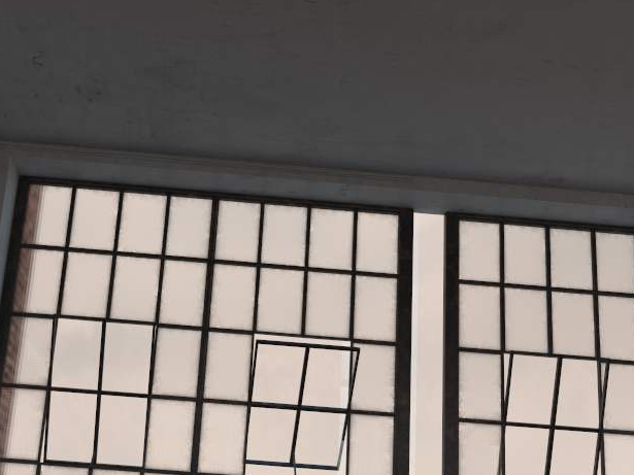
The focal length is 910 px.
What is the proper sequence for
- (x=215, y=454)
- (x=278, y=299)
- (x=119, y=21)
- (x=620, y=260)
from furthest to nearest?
(x=620, y=260) > (x=278, y=299) > (x=215, y=454) > (x=119, y=21)

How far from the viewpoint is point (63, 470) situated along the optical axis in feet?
17.1

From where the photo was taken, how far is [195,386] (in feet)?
18.1

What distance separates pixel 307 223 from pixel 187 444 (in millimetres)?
1629

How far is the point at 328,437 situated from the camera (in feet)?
18.6

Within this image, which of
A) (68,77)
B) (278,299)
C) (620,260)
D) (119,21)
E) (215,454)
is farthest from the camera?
(620,260)

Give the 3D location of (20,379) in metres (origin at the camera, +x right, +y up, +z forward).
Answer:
(-1.80, -0.86, 5.38)

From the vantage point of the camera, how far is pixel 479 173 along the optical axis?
19.0 ft

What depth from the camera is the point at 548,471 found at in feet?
18.7

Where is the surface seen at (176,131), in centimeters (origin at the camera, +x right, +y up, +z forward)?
(-82, 62, 538)

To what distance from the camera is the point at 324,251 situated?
5.93 m

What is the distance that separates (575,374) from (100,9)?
354 centimetres

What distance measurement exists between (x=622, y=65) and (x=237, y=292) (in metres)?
2.55

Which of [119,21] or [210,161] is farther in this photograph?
[210,161]

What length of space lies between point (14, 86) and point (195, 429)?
2223 millimetres

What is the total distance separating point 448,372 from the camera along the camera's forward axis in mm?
5728

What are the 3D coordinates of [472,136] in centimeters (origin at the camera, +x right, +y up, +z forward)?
(87, 56, 533)

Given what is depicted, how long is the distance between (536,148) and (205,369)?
234cm

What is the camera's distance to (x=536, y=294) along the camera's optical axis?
6025 millimetres

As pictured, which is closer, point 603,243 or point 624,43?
point 624,43

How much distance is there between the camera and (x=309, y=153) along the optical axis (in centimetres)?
559

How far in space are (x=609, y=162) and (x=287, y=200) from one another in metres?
1.96
